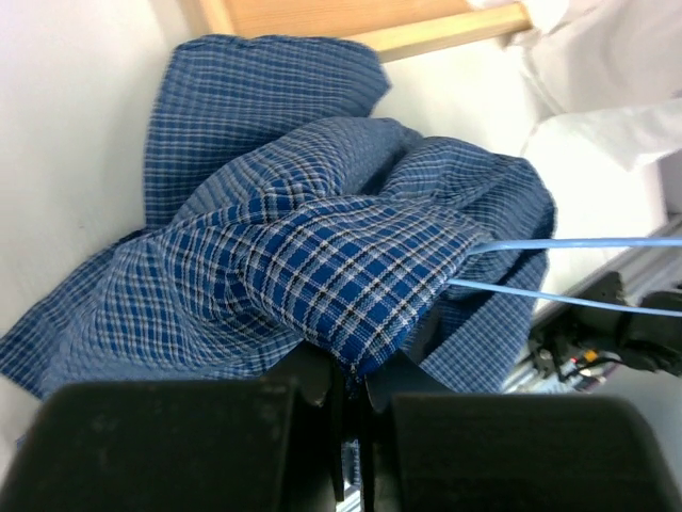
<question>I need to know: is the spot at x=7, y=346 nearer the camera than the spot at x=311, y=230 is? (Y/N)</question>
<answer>N</answer>
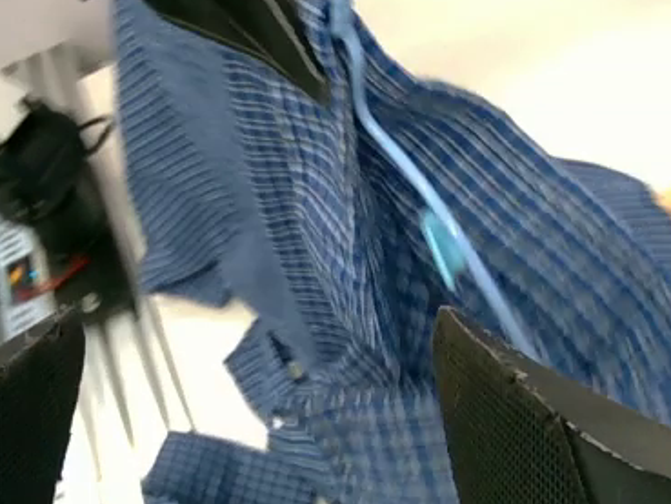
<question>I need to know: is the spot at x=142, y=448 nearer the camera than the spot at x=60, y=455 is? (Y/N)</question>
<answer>N</answer>
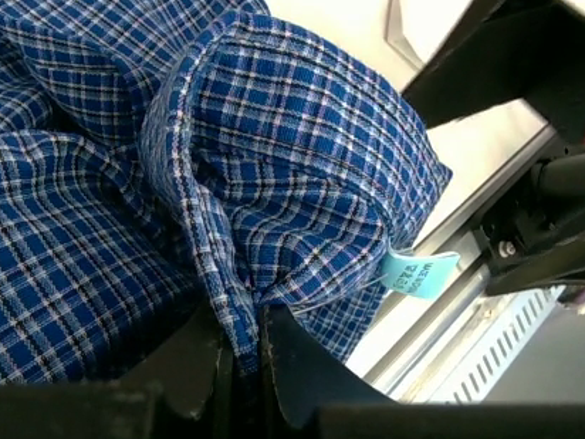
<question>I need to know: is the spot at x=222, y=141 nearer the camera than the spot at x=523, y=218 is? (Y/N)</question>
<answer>Y</answer>
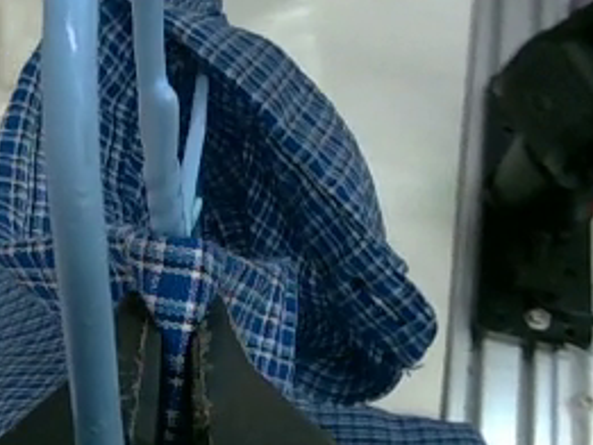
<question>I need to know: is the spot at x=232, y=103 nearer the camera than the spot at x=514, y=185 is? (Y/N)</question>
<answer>Y</answer>
